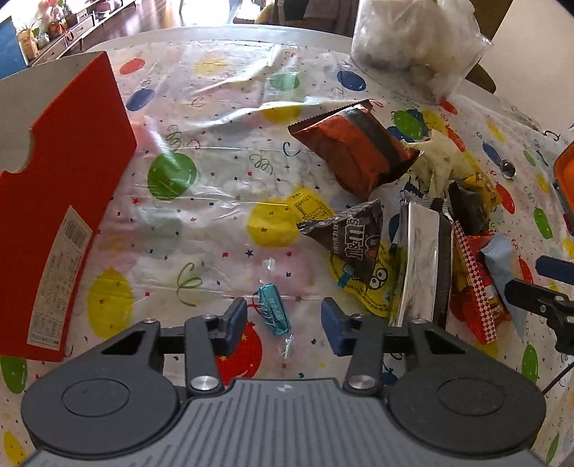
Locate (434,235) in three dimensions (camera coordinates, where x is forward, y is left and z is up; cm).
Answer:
(17.6, -11.1, 0.3)

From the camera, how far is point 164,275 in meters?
0.176

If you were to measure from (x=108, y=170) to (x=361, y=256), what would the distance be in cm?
20.7

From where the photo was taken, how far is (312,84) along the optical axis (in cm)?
30.1

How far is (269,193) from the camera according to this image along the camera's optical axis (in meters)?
0.217

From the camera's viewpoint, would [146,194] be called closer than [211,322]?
No

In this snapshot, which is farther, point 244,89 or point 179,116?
point 244,89

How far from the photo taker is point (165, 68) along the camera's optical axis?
29.1cm

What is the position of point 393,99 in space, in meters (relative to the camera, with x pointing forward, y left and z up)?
(0.317, -0.153, 0.196)

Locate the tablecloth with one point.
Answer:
(215, 187)

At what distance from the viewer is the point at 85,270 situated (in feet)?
0.546

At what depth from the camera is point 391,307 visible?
0.174m

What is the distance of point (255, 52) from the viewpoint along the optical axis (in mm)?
326

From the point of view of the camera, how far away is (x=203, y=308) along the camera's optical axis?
170 millimetres

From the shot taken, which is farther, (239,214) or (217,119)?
(217,119)

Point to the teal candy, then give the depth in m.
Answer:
(274, 313), 0.169 m

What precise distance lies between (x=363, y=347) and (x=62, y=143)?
195 mm

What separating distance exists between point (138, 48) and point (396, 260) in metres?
0.494

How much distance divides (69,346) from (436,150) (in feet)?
1.167
